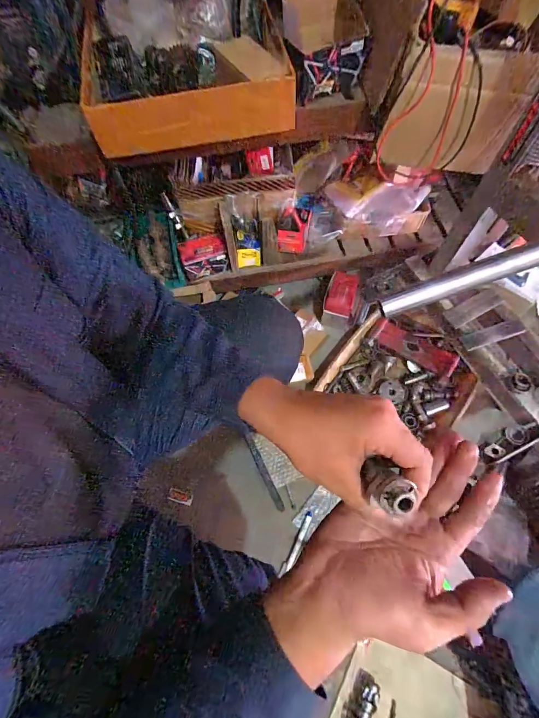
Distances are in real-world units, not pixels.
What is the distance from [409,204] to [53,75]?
0.688 m

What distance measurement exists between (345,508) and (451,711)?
60.5 centimetres

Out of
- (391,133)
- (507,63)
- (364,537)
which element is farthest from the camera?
(391,133)

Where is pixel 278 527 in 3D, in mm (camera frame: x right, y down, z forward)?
(18, 337, 685)

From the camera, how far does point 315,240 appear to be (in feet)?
2.642

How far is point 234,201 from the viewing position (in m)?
0.719

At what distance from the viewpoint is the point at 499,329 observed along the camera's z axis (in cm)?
63.5

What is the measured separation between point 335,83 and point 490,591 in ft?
2.044

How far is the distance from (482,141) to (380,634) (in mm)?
633

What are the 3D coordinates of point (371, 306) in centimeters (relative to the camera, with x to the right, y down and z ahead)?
(25.6, -13.1, 85.9)

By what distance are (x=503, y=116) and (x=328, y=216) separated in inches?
15.27

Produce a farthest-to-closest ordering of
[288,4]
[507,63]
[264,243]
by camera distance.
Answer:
[264,243], [288,4], [507,63]

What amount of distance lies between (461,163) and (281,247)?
0.362 metres

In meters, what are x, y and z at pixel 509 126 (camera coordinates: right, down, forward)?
(0.335, -0.325, 0.478)

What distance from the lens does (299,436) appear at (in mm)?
269

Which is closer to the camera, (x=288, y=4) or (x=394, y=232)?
(x=288, y=4)

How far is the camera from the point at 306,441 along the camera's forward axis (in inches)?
10.54

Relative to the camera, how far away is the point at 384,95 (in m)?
0.477

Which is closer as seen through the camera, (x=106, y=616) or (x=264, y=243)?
(x=106, y=616)

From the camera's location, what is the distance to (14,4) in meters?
0.410

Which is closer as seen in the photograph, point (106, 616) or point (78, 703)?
point (78, 703)

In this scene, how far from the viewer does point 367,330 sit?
83.4 centimetres

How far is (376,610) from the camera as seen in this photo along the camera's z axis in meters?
0.224
